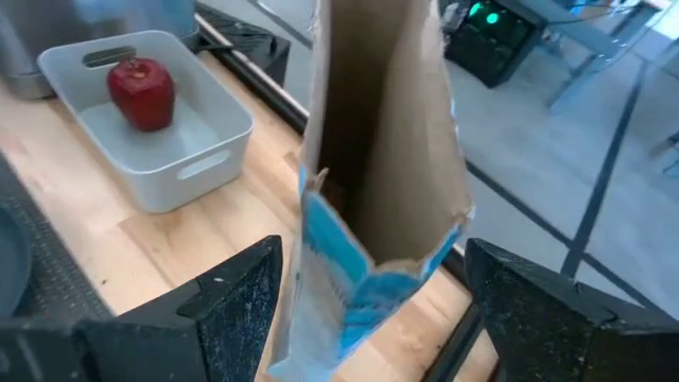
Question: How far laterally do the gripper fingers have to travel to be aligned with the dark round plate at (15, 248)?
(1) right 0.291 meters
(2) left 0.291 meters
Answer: 2

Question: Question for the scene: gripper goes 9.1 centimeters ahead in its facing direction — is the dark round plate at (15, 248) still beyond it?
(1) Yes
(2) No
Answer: 1

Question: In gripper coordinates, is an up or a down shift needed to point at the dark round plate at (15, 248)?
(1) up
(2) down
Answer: 2

